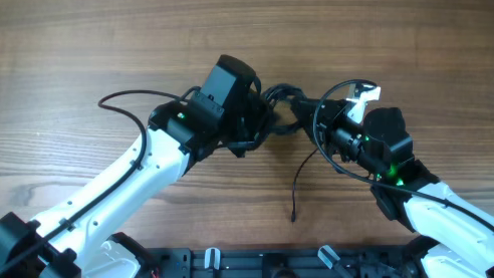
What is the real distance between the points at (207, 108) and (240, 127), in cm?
8.8
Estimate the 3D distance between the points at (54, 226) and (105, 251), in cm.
21.8
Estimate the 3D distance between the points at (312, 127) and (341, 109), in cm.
5.5
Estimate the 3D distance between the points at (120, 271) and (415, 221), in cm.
40.7
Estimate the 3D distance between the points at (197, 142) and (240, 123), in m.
0.135
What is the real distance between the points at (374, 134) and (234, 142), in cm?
22.1
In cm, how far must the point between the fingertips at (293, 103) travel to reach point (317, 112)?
4.5
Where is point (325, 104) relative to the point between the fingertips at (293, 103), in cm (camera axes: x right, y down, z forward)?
5.0, 0.1, -4.3
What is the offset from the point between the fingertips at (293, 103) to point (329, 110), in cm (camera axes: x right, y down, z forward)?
5.5, 1.1, -5.6
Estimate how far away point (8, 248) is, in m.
0.410
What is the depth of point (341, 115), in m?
0.737
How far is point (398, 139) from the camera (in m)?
0.625
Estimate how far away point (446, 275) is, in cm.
61.9
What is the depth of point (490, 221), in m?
0.520
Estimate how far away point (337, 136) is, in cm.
73.2
